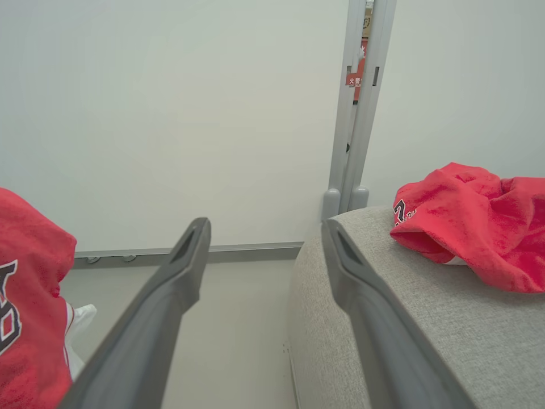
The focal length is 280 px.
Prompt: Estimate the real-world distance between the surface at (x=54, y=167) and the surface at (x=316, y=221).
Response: approx. 64.7 centimeters

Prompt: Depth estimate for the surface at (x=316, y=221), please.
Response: approx. 74.0 centimeters

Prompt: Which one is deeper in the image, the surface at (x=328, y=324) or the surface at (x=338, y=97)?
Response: the surface at (x=338, y=97)

